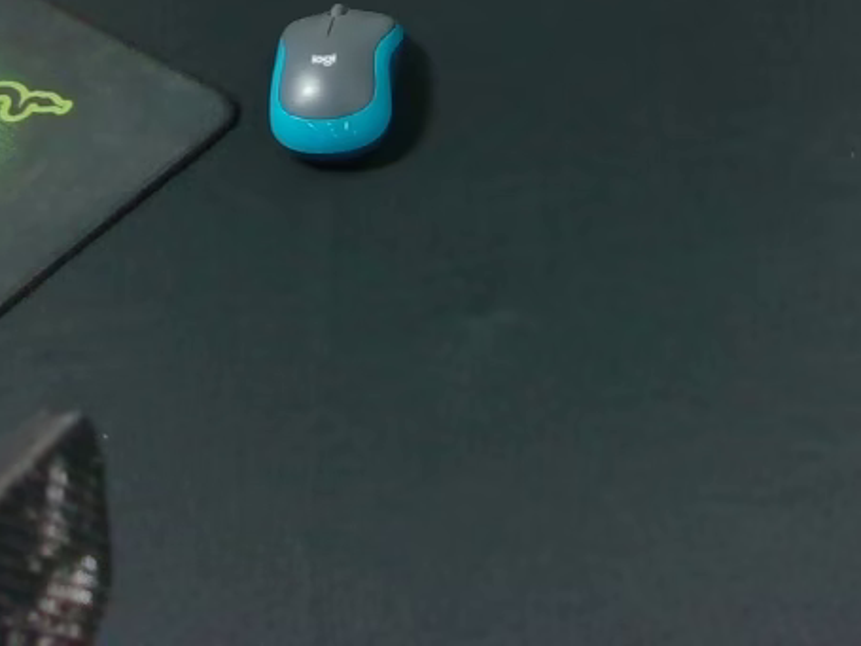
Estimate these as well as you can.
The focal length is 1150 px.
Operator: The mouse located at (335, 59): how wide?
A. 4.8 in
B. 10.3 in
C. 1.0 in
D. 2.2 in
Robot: D
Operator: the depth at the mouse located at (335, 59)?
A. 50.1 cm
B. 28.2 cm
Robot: A
